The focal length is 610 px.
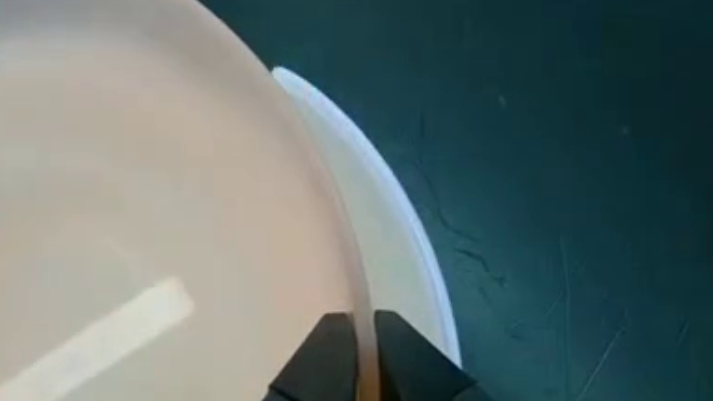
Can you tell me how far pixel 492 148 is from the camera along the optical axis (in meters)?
0.256

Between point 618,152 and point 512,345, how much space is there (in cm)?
8.8

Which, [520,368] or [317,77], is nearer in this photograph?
[520,368]

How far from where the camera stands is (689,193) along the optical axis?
24.5 cm

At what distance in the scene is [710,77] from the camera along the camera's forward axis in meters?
0.261

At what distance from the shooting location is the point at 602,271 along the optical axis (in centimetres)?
23.6

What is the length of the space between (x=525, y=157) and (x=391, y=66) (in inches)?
2.72

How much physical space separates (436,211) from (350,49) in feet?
0.277

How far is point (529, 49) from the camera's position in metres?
0.271

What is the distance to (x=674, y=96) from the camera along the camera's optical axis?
10.20 inches

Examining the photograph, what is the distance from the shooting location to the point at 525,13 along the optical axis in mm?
277

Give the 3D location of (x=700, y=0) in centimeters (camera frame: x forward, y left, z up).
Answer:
(27.3, -14.0, 8.1)

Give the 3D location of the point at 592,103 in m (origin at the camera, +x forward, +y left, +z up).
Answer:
(0.260, -0.094, 0.038)

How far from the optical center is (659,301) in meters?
0.231

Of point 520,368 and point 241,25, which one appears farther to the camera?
point 241,25

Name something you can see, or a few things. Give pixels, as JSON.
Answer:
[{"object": "white bowl", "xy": [419, 263]}]

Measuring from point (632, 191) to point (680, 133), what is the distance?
0.102ft
